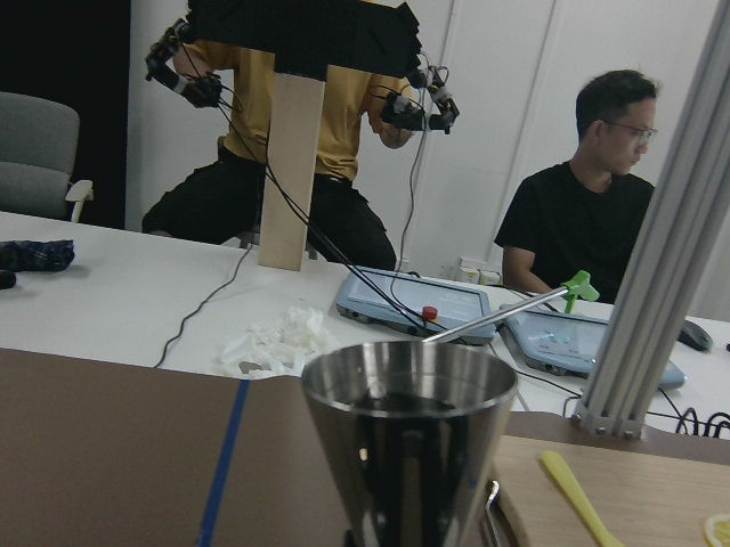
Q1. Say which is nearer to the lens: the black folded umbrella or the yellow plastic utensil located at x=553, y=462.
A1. the yellow plastic utensil

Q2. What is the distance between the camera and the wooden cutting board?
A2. Roughly 48.5 cm.

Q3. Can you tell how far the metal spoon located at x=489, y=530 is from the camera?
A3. The metal spoon located at x=489, y=530 sits about 44.2 cm away.

